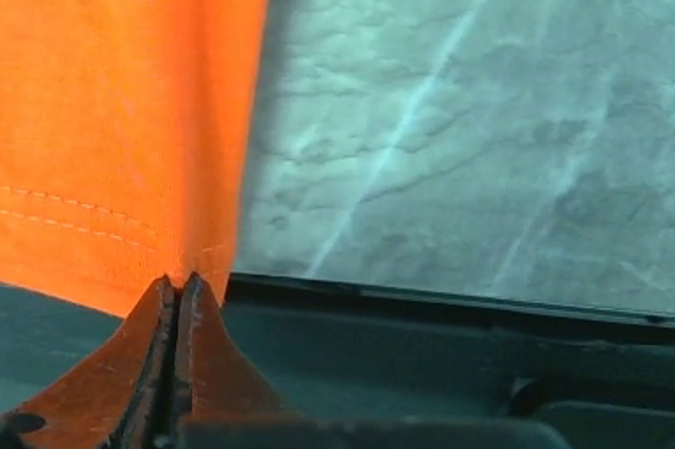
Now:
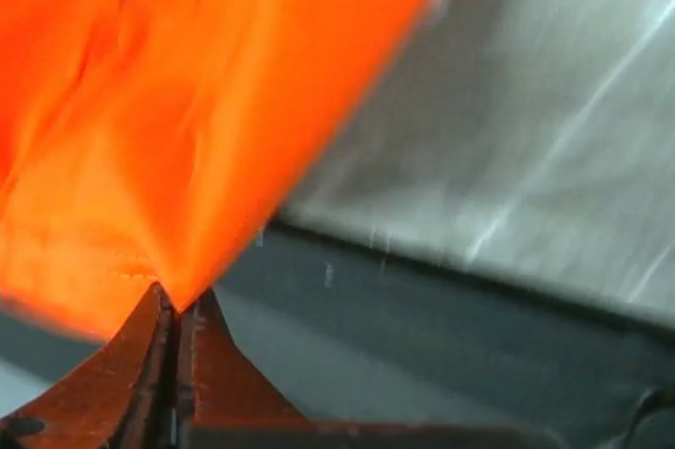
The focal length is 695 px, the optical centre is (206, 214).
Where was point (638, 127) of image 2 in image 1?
[489, 95]
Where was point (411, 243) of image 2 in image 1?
[242, 269]
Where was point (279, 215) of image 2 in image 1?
hidden
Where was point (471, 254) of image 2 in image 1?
[315, 265]
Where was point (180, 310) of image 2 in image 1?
on the gripper
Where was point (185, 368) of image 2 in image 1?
on the gripper
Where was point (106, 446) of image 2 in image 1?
on the gripper
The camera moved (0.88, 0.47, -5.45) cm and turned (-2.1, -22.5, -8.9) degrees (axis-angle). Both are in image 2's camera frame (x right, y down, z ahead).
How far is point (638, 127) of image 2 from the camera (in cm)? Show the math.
In image 1: (489, 95)
Lens distortion: small
Corrected for the turn = (489, 95) rotated by (2.1, 22.5, 8.9) degrees = (921, 113)
Parallax in x = 921 - 638 = 283 px
Pixels from centre = 921 - 206 = 715 px
Depth = (focal length * move right - pixels from centre * move ahead) / parallax = (695 * 0.88 - 715 * (-5.45)) / 283 = (611.6 - (-3896.75)) / 283 = 4508.35 / 283 = 15.9 cm
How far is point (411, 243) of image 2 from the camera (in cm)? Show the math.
In image 1: (242, 269)
Lens distortion: small
Corrected for the turn = (242, 269) rotated by (2.1, 22.5, 8.9) degrees = (527, 276)
Parallax in x = 527 - 411 = 116 px
Pixels from centre = 527 - 206 = 321 px
Depth = (focal length * move right - pixels from centre * move ahead) / parallax = (695 * 0.88 - 321 * (-5.45)) / 116 = (611.6 - (-1749.45)) / 116 = 2361.05 / 116 = 20.4 cm
